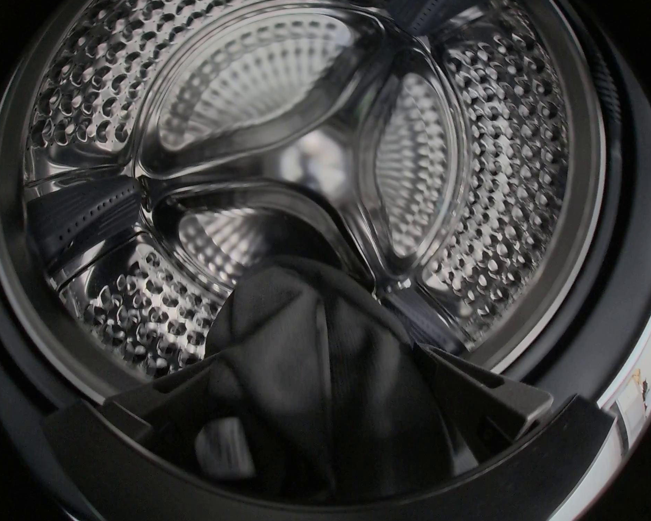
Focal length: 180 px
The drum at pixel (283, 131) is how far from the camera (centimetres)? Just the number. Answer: 16.3
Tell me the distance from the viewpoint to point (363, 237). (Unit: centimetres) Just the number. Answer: 25.1
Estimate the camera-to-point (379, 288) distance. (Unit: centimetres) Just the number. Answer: 30.0
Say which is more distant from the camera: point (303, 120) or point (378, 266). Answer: point (378, 266)
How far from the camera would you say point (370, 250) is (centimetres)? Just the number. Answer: 26.8
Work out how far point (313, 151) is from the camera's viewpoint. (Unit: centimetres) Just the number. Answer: 17.9
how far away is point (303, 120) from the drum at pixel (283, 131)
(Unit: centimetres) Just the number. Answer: 2.5
